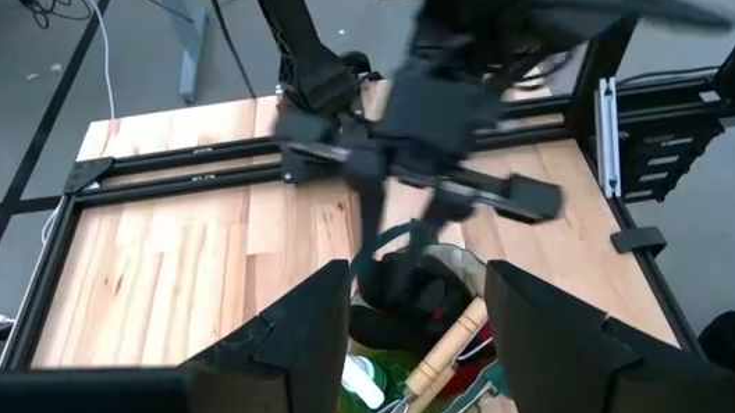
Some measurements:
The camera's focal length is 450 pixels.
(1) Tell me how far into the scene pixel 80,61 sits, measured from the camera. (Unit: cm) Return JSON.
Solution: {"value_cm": 237.7}
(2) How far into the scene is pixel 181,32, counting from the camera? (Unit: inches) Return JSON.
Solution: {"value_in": 86.3}
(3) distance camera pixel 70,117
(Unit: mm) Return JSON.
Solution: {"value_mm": 2127}
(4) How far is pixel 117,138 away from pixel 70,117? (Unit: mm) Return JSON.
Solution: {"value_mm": 1732}
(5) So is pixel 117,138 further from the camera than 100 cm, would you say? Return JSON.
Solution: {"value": false}
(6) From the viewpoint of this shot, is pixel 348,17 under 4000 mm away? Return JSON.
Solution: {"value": true}
